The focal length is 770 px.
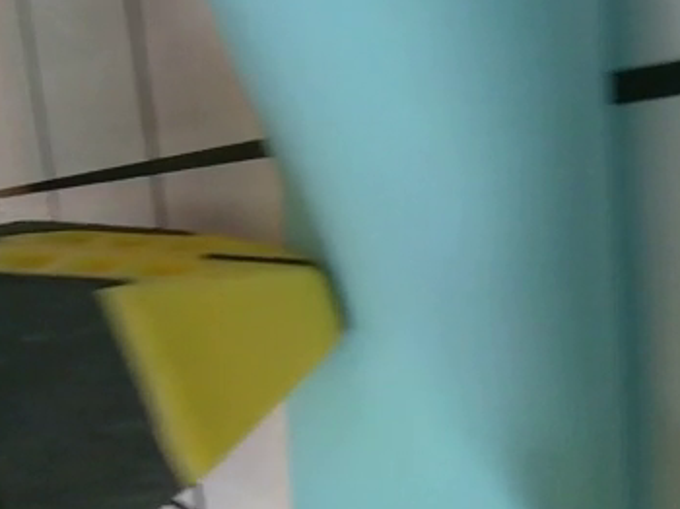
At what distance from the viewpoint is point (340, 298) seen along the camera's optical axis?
0.147 meters

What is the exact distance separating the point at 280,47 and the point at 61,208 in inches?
6.44

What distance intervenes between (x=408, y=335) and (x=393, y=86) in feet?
0.136

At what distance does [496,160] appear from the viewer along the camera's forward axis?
0.359 ft

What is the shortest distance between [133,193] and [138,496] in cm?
12.0

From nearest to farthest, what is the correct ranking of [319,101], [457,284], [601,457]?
[601,457]
[457,284]
[319,101]

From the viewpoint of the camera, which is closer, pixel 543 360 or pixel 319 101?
pixel 543 360

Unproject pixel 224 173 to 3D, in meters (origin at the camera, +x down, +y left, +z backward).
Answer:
(-0.018, 0.026, -0.181)

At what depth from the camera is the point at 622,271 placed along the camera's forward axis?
0.308 feet

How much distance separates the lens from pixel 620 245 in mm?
94

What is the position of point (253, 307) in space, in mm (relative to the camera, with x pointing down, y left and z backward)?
(9, 14, -133)

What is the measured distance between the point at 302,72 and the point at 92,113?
0.397 feet

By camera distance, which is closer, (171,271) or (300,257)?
(171,271)

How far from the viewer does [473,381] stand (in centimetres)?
11.9

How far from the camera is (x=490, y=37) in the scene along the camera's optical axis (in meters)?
0.108

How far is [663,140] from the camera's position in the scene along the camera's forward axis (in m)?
0.087

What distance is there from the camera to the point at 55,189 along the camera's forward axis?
0.293 meters
